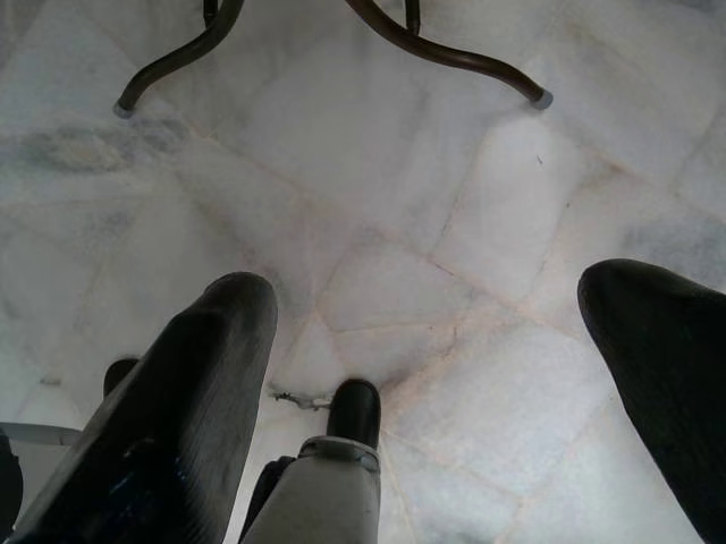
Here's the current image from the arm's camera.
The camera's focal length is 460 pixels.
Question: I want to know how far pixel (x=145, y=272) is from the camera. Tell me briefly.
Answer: In this image, the depth of pixel (x=145, y=272) is roughly 66.6 cm.

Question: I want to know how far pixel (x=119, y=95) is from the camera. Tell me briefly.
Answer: In this image, the depth of pixel (x=119, y=95) is roughly 69.5 cm.

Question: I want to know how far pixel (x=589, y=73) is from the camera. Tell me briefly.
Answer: In this image, the depth of pixel (x=589, y=73) is roughly 66.7 cm.

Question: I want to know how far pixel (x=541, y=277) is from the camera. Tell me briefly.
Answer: In this image, the depth of pixel (x=541, y=277) is roughly 63.8 cm.

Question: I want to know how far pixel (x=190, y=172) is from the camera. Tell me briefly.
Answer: In this image, the depth of pixel (x=190, y=172) is roughly 67.7 cm.

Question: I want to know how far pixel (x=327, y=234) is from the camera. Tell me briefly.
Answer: In this image, the depth of pixel (x=327, y=234) is roughly 65.8 cm.

